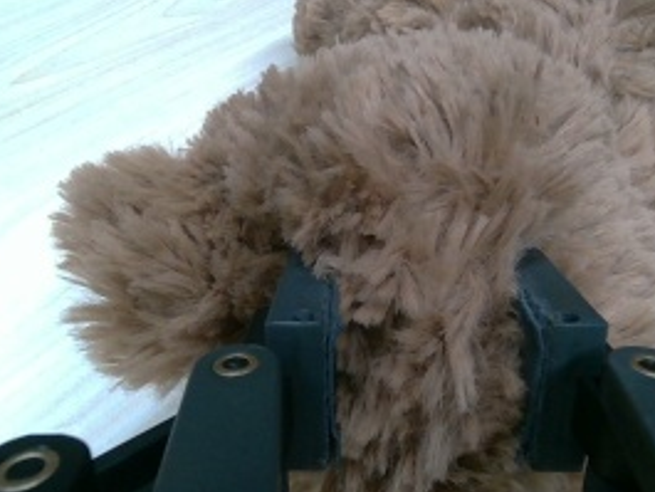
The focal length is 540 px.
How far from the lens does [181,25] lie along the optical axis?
0.257 m

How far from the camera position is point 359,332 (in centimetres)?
8.5

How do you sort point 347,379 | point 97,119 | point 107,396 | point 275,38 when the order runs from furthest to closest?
point 275,38, point 97,119, point 107,396, point 347,379

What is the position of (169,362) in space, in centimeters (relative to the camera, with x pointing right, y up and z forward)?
(-2.9, -2.2, 10.2)

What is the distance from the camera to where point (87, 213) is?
114mm

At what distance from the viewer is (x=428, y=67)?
94mm

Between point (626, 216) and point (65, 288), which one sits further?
point (65, 288)

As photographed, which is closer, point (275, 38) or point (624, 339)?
point (624, 339)

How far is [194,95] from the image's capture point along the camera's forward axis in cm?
24.0

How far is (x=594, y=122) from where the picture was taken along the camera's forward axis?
9.9 cm

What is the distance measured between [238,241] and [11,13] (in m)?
0.220

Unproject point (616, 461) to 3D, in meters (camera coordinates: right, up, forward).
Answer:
(0.036, -0.027, 0.064)

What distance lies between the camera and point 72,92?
0.768ft

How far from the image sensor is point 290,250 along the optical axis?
9.9 centimetres

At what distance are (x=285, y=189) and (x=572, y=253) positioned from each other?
5.3cm

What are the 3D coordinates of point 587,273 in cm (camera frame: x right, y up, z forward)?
(4.7, -0.5, 9.3)

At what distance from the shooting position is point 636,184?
12.0cm

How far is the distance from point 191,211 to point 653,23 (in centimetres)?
12.7

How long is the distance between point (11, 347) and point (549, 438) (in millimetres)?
175

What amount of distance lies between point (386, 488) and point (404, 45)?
7.7 cm

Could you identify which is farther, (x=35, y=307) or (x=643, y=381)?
(x=35, y=307)

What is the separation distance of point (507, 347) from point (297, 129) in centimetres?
5.0

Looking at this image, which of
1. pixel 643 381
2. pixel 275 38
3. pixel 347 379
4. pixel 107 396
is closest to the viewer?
pixel 643 381
